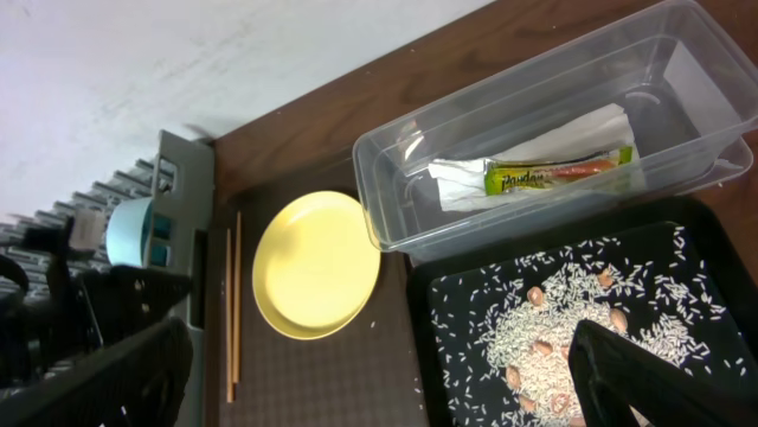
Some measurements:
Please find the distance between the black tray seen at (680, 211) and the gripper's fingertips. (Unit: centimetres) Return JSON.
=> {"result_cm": 36.4}
